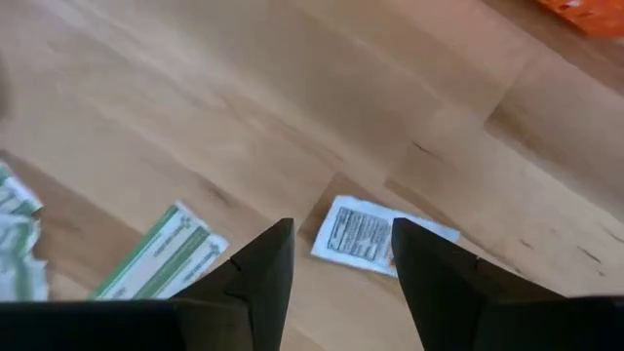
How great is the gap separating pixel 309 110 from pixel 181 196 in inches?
3.02

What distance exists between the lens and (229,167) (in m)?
0.15

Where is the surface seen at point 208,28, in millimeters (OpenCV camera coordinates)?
(-51, -67, 144)

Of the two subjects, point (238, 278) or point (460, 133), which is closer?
point (238, 278)

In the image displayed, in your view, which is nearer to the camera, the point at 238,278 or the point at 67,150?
the point at 238,278

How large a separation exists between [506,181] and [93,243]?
0.21 metres

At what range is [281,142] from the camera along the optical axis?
0.15 metres

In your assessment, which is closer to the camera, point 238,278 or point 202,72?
point 238,278

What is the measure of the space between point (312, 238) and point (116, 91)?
11.9cm

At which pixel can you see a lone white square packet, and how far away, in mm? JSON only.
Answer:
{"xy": [363, 235], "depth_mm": 151}

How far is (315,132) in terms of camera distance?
5.86 inches

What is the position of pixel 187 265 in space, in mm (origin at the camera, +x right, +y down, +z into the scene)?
(-67, 47, 161)

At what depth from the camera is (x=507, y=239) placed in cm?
15.2

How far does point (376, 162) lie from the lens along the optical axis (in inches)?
5.88

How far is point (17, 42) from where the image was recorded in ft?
0.49

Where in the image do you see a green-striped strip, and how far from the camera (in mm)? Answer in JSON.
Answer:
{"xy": [161, 255], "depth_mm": 161}

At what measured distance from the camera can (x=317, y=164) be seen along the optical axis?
0.15 meters

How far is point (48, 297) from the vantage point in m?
0.17

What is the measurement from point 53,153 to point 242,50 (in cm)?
11.0
